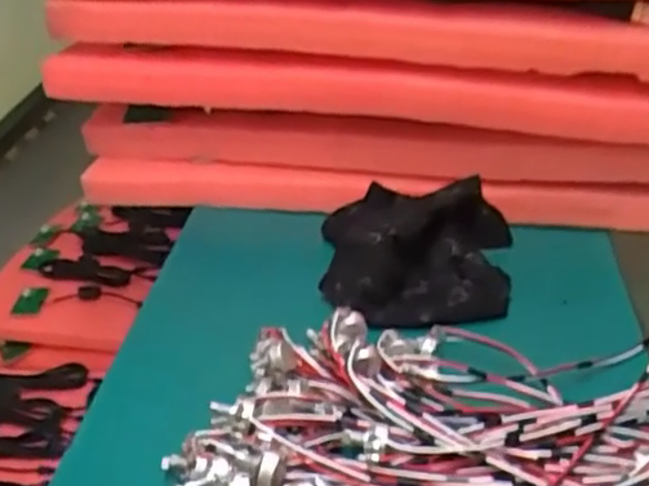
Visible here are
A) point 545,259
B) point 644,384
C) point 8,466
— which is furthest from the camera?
point 8,466

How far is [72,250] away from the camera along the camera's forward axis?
4.281 ft

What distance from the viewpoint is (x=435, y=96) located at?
54.1 cm

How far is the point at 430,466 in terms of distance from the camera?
13.78 inches

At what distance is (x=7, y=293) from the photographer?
1.266 metres

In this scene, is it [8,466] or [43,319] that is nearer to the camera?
[8,466]

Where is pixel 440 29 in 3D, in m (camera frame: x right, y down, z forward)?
(0.074, -0.136, 0.521)

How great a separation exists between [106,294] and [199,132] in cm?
65.7

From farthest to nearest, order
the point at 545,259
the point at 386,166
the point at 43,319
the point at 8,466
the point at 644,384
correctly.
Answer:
1. the point at 43,319
2. the point at 8,466
3. the point at 386,166
4. the point at 545,259
5. the point at 644,384

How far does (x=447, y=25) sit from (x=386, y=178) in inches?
4.82

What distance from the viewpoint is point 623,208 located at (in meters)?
0.548

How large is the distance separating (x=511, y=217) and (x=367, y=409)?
0.839 ft

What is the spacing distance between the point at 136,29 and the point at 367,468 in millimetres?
388

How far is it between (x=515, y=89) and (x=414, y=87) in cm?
6.5

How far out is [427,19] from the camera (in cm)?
52.4

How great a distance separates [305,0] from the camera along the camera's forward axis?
0.540 m

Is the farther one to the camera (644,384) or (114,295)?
(114,295)

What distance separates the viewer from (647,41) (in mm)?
487

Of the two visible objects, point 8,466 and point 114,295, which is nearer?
point 8,466

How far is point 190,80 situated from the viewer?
59.1 cm

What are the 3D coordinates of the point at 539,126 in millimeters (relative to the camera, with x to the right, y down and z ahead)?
(141, -76, 531)

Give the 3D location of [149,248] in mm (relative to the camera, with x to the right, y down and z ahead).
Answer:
(-282, 9, 1300)

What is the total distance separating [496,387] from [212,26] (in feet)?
1.096
